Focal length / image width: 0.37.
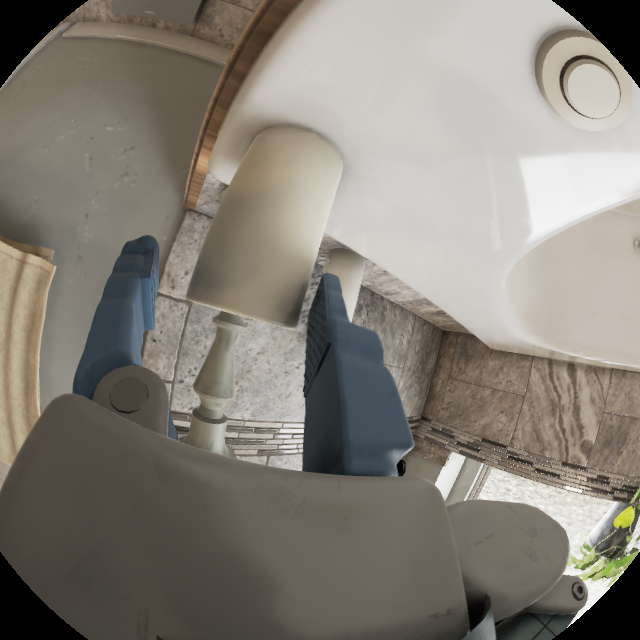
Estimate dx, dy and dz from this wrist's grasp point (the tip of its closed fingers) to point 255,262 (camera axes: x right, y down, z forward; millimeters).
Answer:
(-26, -10, -41)

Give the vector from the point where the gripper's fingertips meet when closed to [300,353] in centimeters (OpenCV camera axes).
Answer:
(-4.1, 9.1, 39.0)

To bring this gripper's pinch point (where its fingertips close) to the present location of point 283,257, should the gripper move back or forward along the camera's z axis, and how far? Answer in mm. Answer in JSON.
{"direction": "back", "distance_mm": 35}

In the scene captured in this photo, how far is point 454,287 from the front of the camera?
300mm

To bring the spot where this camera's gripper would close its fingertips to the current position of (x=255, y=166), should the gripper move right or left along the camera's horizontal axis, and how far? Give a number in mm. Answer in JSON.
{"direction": "left", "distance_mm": 31}

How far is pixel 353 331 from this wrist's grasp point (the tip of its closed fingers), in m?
0.06

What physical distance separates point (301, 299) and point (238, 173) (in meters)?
0.08

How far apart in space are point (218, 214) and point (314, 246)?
0.06 metres

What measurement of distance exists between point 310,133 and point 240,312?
111mm

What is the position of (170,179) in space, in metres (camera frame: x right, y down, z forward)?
(-0.288, -0.270, 0.339)

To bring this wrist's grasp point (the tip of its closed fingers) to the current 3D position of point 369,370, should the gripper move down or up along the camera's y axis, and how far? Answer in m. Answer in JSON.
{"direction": "down", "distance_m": 0.031}

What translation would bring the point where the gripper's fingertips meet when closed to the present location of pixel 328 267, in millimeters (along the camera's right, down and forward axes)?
(19, -79, 277)

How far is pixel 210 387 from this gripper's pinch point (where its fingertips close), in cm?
22.5

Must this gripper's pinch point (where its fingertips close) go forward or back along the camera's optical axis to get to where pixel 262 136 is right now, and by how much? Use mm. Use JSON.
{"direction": "back", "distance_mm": 31}

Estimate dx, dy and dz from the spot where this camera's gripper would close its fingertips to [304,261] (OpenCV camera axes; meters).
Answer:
(-0.004, -0.015, -0.024)

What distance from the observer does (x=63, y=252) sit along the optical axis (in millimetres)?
234

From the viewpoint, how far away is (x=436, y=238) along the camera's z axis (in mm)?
196

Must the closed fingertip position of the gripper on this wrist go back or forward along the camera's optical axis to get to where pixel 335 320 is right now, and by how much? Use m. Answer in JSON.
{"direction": "back", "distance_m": 0.056}

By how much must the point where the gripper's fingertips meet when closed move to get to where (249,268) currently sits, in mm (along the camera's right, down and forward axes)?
(-28, -8, -42)

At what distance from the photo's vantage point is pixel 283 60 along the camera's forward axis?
0.06 m
